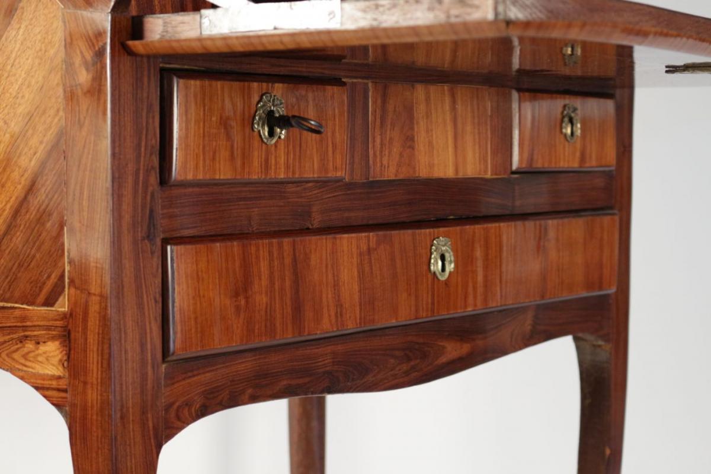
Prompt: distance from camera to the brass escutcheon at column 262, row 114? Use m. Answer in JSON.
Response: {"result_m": 1.60}

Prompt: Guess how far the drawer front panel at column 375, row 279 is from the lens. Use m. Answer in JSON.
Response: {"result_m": 1.71}

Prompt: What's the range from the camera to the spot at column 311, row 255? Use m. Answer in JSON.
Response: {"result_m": 1.65}

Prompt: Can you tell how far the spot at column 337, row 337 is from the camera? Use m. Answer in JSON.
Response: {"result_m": 1.69}

